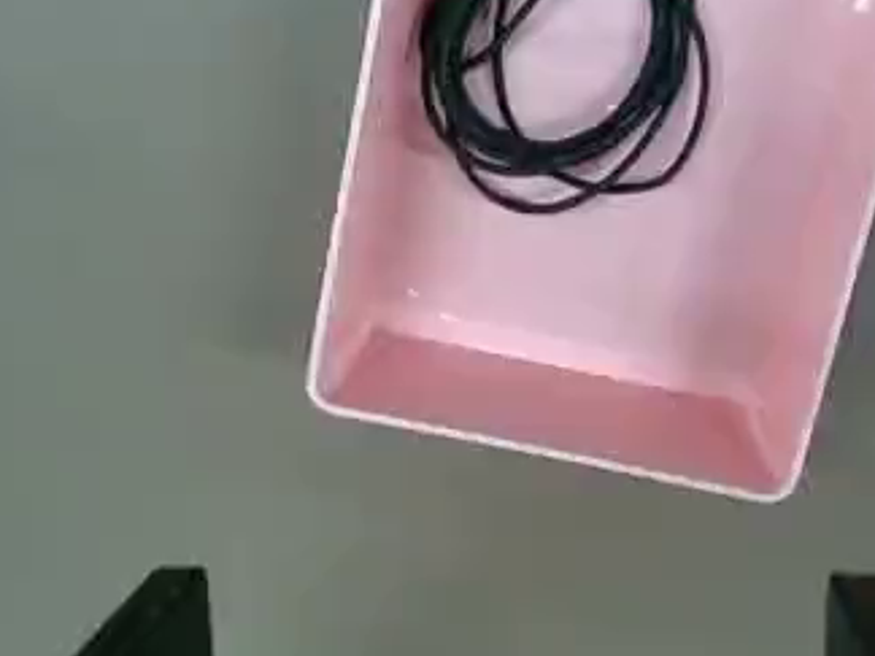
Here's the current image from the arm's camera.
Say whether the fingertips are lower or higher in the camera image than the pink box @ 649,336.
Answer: lower
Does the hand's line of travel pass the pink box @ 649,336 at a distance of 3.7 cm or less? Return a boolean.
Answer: false
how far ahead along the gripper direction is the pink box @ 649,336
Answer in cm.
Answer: roughly 43.9 cm
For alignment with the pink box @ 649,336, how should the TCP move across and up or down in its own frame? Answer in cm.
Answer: right by 4.0 cm, then down by 5.4 cm
